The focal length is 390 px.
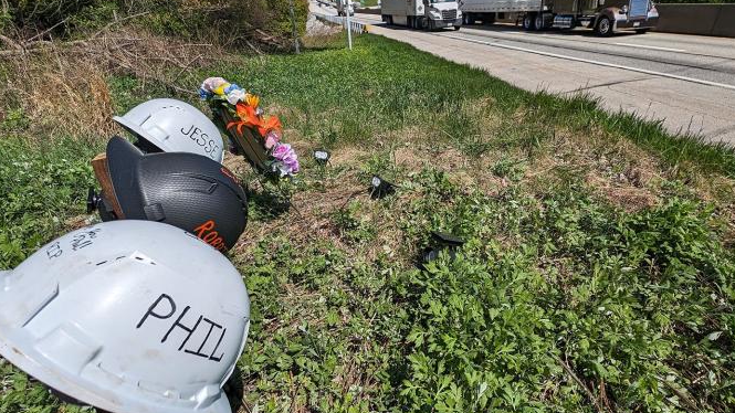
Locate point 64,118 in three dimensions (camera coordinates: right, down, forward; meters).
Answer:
(-5.02, -1.49, 6.90)

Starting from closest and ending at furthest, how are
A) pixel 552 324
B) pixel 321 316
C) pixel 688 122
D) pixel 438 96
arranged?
pixel 552 324, pixel 321 316, pixel 688 122, pixel 438 96

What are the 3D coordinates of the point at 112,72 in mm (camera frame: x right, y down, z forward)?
(-5695, -3048, 9177)

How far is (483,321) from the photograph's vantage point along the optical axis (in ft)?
7.18

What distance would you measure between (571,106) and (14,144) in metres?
8.54

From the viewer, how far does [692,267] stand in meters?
2.56

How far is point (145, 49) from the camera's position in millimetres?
9609

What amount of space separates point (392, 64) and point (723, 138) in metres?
8.82

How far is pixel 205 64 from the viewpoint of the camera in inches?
448

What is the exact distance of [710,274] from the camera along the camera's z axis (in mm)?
2601

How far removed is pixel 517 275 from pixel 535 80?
891 cm

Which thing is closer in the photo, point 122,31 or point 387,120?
point 387,120

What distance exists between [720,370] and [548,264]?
1.15 meters

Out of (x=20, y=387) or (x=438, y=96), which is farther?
(x=438, y=96)

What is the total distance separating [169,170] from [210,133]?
1014 millimetres

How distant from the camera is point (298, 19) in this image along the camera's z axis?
858 inches

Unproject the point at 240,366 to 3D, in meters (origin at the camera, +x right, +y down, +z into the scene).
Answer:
(-0.77, 0.99, 2.52)

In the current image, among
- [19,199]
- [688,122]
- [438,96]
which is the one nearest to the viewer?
[19,199]

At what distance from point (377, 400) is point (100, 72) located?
29.5 ft

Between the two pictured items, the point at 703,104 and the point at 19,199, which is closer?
the point at 19,199

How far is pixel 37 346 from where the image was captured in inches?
41.3

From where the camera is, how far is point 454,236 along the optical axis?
3.11 meters

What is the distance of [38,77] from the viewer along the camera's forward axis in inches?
295
